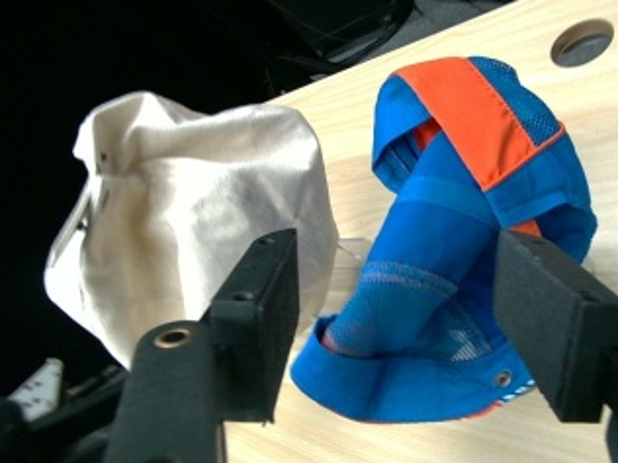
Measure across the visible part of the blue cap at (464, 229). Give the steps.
Real size ≈ 18.5 cm
Edges: (403, 423), (515, 71)
Size in the image = √((515 − 403)² + (423 − 71)²) = 369 px
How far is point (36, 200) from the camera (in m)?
1.059
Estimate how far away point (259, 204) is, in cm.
25.2
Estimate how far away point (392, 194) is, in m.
0.429
